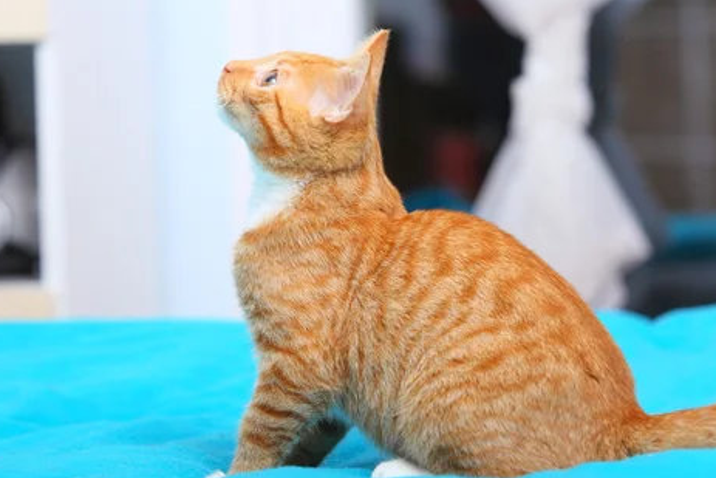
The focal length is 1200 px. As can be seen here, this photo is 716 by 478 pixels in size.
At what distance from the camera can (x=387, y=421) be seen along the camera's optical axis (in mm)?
1200

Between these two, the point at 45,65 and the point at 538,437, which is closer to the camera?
the point at 538,437

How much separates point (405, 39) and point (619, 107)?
2.25ft

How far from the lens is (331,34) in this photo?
11.1ft

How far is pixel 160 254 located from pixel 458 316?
2310mm

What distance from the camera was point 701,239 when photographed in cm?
378

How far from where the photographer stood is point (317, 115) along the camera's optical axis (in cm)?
131

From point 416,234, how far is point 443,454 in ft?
0.83

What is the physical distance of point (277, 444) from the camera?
1229mm

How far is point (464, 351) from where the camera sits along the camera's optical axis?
115 centimetres

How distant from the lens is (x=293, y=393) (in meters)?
1.22

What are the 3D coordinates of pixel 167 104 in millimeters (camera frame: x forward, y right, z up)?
(3384, -539, 381)

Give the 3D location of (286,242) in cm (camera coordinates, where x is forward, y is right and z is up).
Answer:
(129, -8, 0)

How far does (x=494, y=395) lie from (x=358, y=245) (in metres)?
0.25

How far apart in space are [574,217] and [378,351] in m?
2.11

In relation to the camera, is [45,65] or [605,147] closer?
[45,65]

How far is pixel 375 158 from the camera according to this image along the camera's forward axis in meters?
1.35

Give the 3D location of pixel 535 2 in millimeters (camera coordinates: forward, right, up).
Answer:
(3246, 483, 643)

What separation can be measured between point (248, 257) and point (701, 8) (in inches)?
107

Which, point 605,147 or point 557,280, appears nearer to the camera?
point 557,280

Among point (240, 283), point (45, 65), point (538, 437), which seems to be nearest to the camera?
point (538, 437)

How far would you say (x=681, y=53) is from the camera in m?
3.73

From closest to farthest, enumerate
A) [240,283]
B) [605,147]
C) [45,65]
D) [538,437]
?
[538,437], [240,283], [45,65], [605,147]
